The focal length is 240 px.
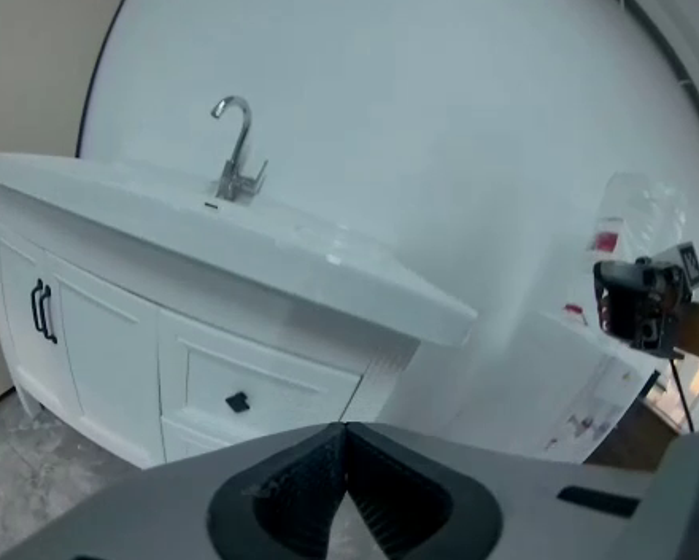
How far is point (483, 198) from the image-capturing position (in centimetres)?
69.8

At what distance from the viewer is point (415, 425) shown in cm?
89.4

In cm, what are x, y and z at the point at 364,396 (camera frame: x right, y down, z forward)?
(2.2, 16.8, 32.1)

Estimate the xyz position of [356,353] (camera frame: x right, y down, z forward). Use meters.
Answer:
(0.010, 0.096, 0.303)

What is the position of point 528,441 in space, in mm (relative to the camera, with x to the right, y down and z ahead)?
(465, 401, 450)

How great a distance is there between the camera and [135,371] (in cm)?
29.8

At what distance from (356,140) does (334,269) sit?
1.924 feet

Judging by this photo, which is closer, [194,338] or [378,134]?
[194,338]

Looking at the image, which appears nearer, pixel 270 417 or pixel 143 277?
pixel 143 277

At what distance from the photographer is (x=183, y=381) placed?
304mm

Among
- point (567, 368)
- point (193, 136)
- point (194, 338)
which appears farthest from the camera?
point (193, 136)

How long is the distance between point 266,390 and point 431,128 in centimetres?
79.1

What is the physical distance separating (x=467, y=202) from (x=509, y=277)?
301 millimetres

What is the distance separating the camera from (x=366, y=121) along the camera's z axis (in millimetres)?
646

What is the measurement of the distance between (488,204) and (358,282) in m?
0.687

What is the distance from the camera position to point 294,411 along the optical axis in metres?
0.324

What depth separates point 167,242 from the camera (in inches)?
8.49

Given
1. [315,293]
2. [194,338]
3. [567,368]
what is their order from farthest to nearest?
[567,368], [194,338], [315,293]

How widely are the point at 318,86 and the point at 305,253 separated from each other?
26.63 inches

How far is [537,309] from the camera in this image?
780 mm

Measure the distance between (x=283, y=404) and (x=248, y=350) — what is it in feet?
0.335

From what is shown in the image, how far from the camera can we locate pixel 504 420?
0.570 metres

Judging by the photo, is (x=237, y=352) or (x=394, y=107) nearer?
(x=237, y=352)
